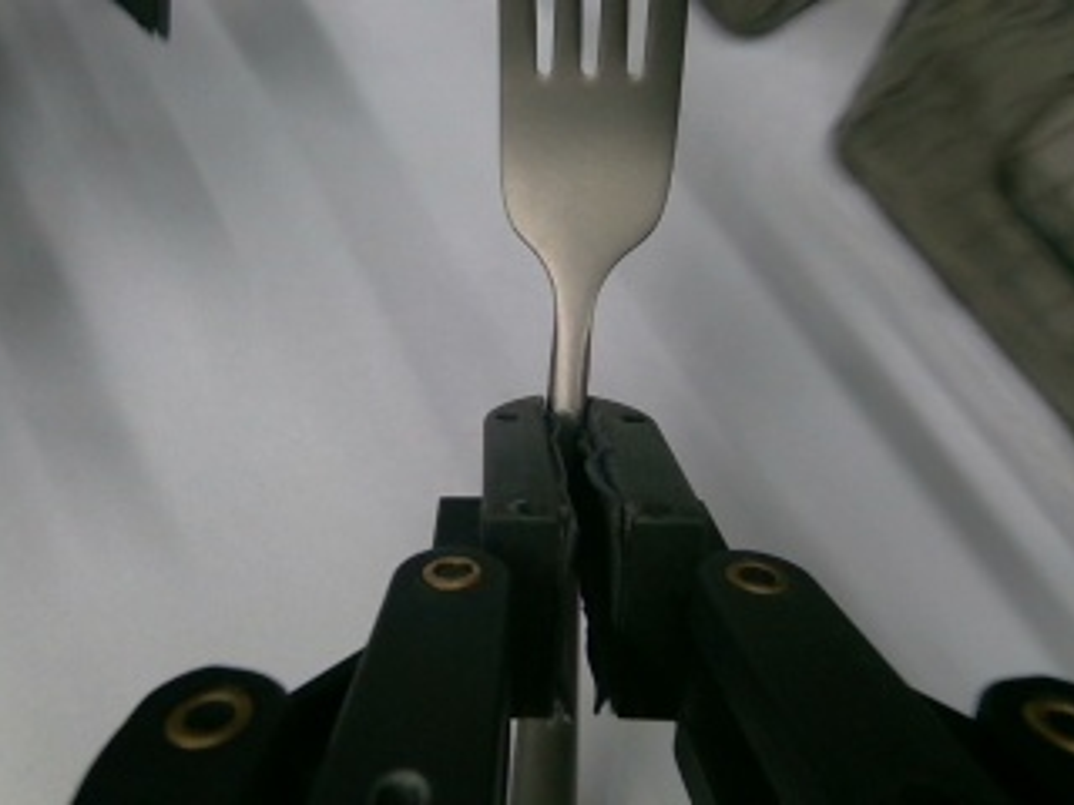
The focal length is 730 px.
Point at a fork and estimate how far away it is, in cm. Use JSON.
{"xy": [585, 119], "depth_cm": 8.6}
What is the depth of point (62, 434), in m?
0.171
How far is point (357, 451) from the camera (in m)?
0.162
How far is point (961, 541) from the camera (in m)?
0.143
